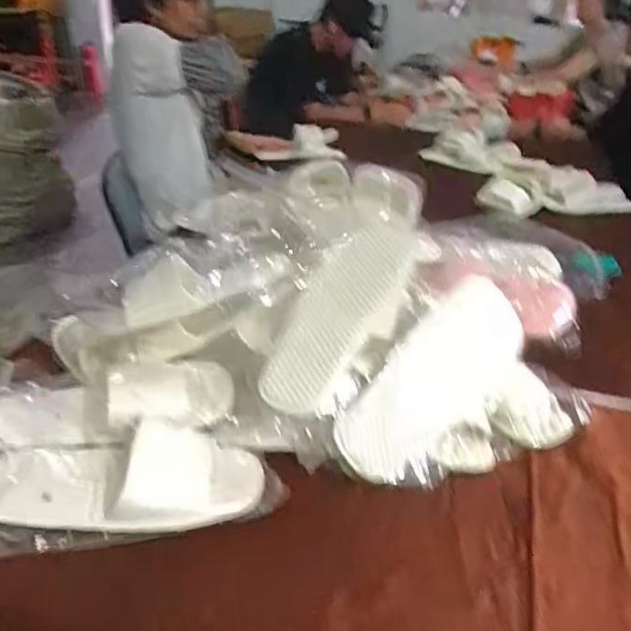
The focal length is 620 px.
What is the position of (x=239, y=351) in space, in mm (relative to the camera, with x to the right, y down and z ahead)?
(-87, 41, 717)

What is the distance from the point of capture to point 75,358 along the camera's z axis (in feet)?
2.643

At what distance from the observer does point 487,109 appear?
274.1cm

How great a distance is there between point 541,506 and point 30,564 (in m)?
0.507

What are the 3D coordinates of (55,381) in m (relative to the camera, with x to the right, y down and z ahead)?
(-0.304, 0.077, 0.740)

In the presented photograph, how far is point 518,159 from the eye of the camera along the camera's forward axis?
1849mm

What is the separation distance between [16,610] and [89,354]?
0.318 metres

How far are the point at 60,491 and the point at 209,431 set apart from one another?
15.7 cm

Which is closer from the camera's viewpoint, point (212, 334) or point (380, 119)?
point (212, 334)

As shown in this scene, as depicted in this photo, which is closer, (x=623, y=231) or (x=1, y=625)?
(x=1, y=625)

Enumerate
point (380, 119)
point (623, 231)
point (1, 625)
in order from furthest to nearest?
point (380, 119)
point (623, 231)
point (1, 625)

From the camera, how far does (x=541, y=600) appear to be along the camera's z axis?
0.562 metres

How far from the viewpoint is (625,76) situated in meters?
2.357

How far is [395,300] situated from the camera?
27.98 inches

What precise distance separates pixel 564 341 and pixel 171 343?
543 millimetres

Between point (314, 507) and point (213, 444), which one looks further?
point (213, 444)

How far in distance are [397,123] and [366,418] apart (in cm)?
197.8

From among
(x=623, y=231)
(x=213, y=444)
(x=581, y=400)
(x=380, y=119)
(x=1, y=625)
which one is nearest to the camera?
(x=1, y=625)

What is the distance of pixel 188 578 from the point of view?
1.873ft

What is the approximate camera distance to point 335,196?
0.918m

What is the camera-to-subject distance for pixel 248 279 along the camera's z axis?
73.3 cm

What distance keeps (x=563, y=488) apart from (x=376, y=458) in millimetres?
218

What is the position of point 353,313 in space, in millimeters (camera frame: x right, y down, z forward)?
(44, -2, 711)
